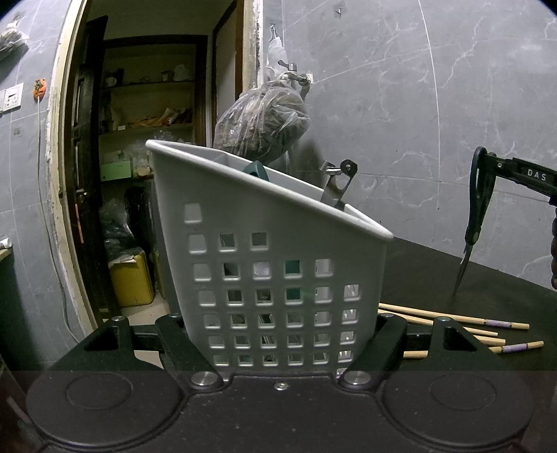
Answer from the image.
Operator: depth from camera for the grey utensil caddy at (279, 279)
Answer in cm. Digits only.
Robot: 8.1
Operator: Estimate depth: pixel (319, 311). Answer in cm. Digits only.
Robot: 8.5
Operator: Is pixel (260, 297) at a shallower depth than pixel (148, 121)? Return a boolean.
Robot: true
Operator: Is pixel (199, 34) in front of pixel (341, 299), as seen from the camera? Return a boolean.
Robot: false
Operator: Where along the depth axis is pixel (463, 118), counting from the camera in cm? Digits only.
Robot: 37.6
